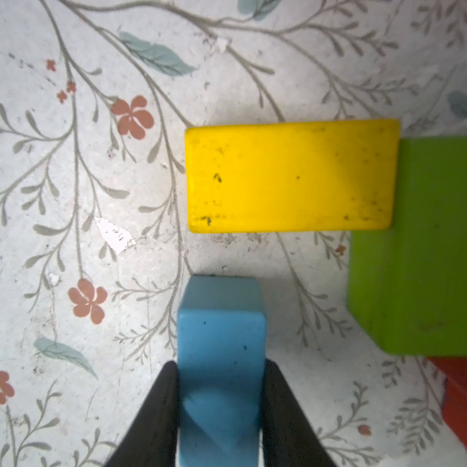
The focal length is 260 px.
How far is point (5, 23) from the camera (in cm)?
9.4
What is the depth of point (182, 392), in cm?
8.4
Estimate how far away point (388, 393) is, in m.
0.115
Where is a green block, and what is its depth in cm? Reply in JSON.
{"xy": [422, 266], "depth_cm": 7.5}
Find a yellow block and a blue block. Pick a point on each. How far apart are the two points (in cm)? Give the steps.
Yellow block: at (282, 177), depth ≈ 7.3 cm
Blue block: at (222, 308), depth ≈ 8.3 cm
Gap across the image ≈ 4.0 cm
Depth gap = 8.3 − 7.3 = 1.0 cm
Total distance = √(gap across the image² + depth gap²) = √(4.0² + 1.0²) = 4.1 cm
